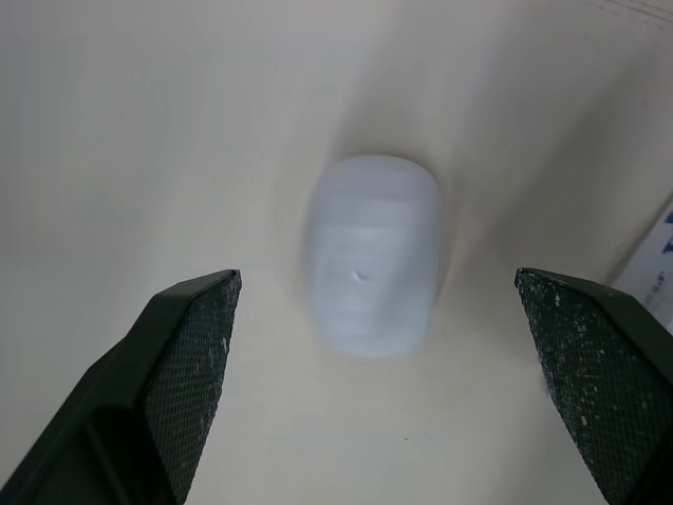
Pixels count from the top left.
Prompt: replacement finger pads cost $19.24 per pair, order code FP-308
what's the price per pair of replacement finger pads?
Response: $19.24

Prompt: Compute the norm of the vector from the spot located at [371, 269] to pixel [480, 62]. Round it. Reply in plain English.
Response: roughly 3 inches

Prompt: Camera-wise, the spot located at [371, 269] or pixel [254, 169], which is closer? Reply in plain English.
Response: Going with the spot located at [371, 269].

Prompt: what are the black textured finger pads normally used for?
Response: gripping objects

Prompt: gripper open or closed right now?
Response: open

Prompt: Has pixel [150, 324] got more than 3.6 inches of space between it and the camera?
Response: no

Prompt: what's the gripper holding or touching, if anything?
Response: It isn't holding anything.

